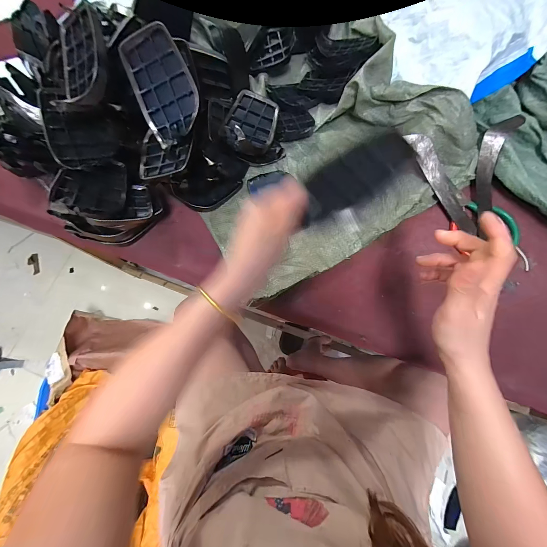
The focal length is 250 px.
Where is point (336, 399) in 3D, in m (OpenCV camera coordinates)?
(0.128, 0.255, 0.500)

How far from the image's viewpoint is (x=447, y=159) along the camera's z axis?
440mm

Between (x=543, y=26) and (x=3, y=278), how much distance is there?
6.161ft

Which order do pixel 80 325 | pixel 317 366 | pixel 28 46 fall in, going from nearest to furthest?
pixel 28 46, pixel 317 366, pixel 80 325

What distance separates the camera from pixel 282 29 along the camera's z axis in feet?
1.570

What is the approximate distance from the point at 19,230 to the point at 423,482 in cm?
165.0

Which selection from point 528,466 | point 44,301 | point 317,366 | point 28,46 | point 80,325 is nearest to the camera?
point 528,466

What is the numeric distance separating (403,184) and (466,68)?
0.634 feet

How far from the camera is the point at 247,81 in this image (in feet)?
1.629

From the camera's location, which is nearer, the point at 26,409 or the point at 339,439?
the point at 339,439

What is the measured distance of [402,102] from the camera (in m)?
0.429

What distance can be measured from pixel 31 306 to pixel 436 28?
1.625 meters

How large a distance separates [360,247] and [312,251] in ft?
0.264

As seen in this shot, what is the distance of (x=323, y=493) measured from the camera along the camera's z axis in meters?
0.315

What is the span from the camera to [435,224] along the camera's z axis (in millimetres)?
431

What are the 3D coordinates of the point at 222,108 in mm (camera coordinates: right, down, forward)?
(-85, -272, 409)

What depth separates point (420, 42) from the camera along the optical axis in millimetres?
437

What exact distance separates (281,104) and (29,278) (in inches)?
53.13

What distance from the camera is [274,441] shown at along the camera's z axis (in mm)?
392

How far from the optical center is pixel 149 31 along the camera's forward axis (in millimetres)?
310

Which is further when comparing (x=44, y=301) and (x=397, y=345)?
(x=44, y=301)

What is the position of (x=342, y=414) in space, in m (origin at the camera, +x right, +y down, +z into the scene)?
(0.135, 0.275, 0.483)

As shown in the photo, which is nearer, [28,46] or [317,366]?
[28,46]
